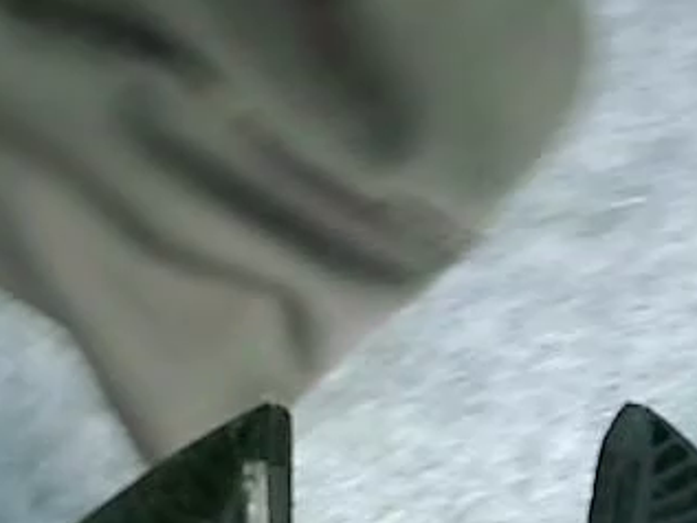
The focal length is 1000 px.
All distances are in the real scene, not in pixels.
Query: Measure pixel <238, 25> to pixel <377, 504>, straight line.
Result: From pixel <238, 25> to pixel <377, 504> it is 99 mm.
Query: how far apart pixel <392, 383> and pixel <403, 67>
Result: Straight-line distance, pixel <392, 383> to pixel <403, 67>: 61 mm.
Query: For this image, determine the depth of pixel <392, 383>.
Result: Pixel <392, 383> appears at a camera distance of 191 mm.
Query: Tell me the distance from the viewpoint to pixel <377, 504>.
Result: Along the camera's viewing axis, pixel <377, 504> is 203 mm out.
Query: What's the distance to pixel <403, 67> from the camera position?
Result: Pixel <403, 67> is at a depth of 166 mm.
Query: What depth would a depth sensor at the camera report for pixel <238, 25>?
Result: Pixel <238, 25> is at a depth of 165 mm.
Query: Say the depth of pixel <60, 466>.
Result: The z-distance from the camera to pixel <60, 466> is 205 mm.
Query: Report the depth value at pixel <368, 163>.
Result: Judging by eye, pixel <368, 163> is 173 mm from the camera.
